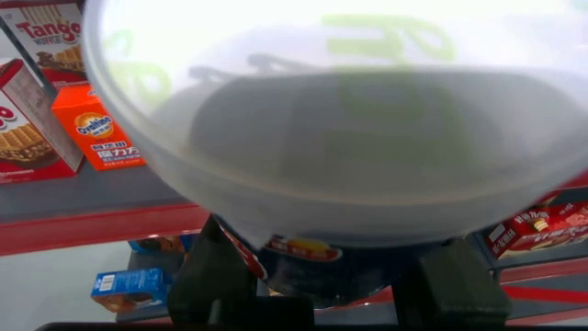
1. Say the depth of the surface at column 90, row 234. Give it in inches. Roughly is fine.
The depth is 14 inches.
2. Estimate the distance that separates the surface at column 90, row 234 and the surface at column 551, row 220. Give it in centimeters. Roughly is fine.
Best guess: 88 centimeters.
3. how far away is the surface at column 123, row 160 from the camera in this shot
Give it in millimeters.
The depth is 374 millimeters.
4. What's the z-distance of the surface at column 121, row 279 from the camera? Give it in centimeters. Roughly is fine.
Depth: 61 centimeters.
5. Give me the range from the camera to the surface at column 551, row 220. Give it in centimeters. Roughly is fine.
68 centimeters from the camera.
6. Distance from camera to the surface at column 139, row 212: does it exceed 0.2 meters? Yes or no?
Yes
